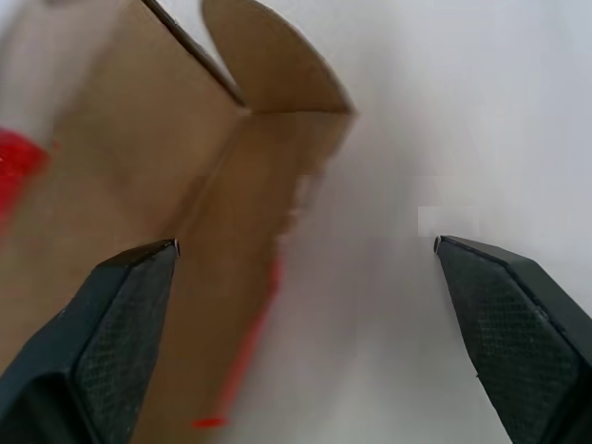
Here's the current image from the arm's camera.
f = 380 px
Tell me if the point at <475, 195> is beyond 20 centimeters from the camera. No.
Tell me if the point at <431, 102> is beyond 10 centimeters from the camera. Yes.
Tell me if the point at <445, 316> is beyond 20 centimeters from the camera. No.
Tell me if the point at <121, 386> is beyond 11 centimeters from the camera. No.
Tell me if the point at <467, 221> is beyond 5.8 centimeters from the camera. Yes.
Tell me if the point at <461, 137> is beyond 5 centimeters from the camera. Yes.
